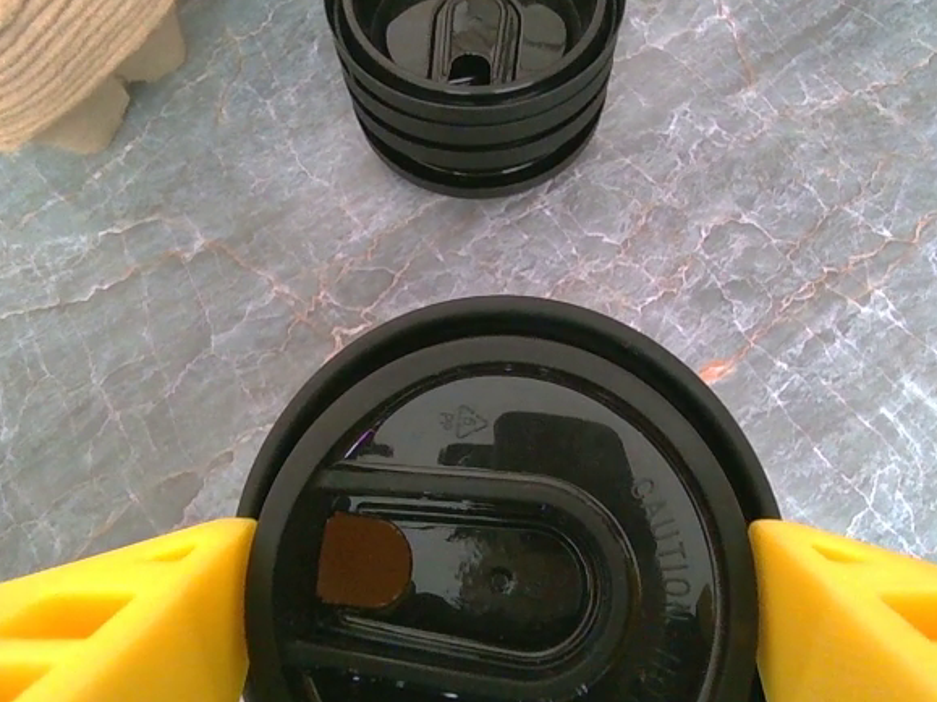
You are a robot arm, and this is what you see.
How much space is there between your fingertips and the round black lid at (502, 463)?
Around 13 mm, I'd say.
